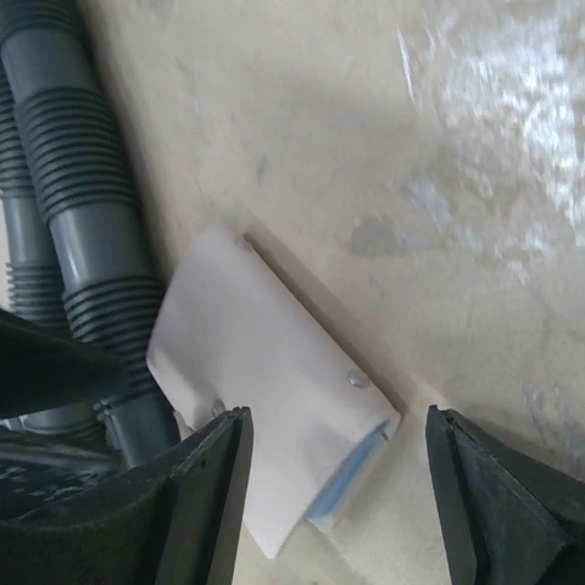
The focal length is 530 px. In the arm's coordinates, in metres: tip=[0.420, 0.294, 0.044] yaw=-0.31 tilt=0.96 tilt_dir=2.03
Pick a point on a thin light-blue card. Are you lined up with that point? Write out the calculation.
Thin light-blue card: pixel (351, 473)
Going straight down, the gripper lands at: (384, 412)
Offset right in the image ~ -0.014 m
Offset up in the image ~ -0.023 m
Image right, in the arm's axes = (cos(yaw), sin(yaw)) = (cos(-0.31), sin(-0.31)) = (0.952, -0.305)
Image up, in the arm's axes = (-sin(yaw), cos(yaw)) = (0.305, 0.952)
Move = offset right * image right + offset up * image up = -0.014 * (0.952, -0.305) + (-0.023) * (0.305, 0.952) = (-0.020, -0.018) m
New position = tip + move = (0.420, 0.294) + (-0.020, -0.018) = (0.400, 0.276) m
Distance to move = sqrt((-0.020)**2 + (-0.018)**2) = 0.027 m
Lined up (within 0.02 m)? 0.027 >= 0.02, so no
